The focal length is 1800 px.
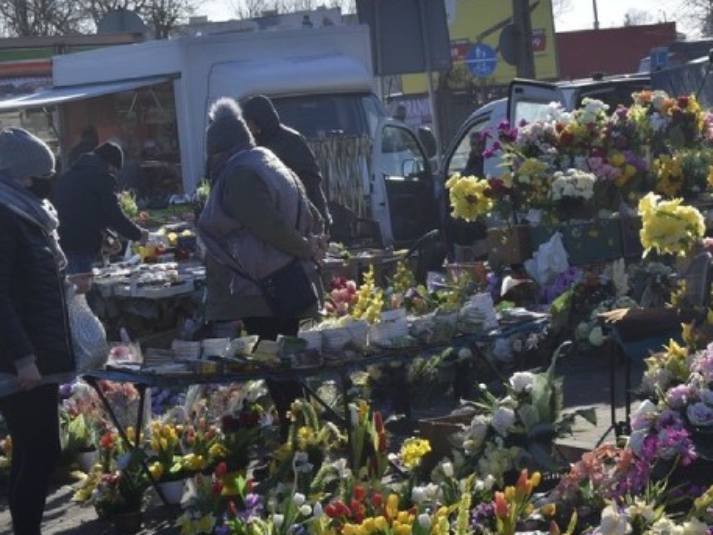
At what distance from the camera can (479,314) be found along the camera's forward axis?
9.05 metres

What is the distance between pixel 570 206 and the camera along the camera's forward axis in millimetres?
12519

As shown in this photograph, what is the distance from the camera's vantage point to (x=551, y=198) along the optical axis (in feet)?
40.9

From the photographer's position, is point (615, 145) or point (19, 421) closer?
point (19, 421)

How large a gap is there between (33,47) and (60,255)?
30134mm

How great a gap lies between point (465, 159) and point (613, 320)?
31.5 ft

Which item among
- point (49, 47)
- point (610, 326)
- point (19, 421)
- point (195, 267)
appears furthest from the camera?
point (49, 47)

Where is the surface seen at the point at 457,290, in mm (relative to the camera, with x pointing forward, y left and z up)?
(11787, -666, -153)

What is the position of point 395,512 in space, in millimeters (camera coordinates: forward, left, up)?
(6801, -148, -930)

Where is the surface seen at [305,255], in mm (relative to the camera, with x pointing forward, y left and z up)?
(9135, 260, 63)

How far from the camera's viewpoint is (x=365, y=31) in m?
21.1

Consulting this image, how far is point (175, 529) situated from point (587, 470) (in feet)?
7.72

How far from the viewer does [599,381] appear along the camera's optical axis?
1205cm

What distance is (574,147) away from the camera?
1262 cm

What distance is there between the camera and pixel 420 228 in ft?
64.8

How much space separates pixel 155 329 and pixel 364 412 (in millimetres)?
6343

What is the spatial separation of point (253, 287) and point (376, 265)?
213 inches

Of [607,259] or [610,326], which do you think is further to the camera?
[607,259]

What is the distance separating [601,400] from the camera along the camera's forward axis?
36.7 feet

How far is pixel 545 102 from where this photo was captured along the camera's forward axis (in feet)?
55.9

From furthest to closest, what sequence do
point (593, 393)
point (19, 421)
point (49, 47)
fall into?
point (49, 47)
point (593, 393)
point (19, 421)

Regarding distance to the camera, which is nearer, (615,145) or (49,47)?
(615,145)

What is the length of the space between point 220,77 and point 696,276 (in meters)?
11.7
